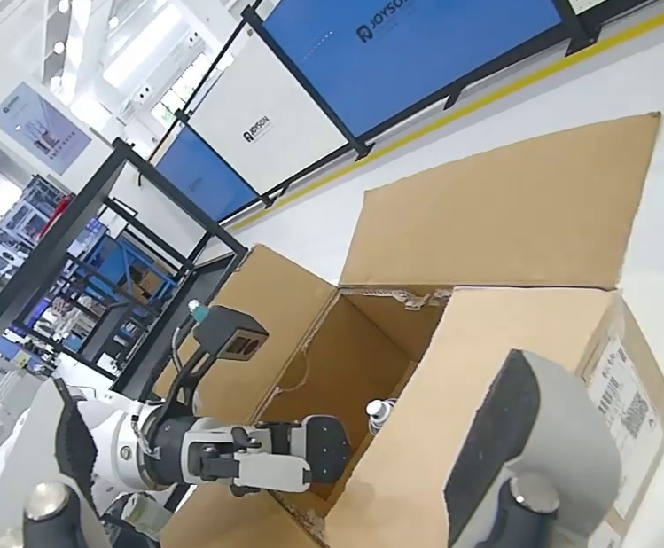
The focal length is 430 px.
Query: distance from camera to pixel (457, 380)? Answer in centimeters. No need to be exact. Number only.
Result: 30
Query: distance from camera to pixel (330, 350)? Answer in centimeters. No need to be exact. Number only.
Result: 51
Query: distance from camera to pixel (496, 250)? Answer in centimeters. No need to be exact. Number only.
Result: 35
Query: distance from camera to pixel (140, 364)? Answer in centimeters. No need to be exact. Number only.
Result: 103
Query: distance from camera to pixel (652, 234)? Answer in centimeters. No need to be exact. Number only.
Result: 117
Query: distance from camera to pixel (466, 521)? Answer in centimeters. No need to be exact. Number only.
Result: 8
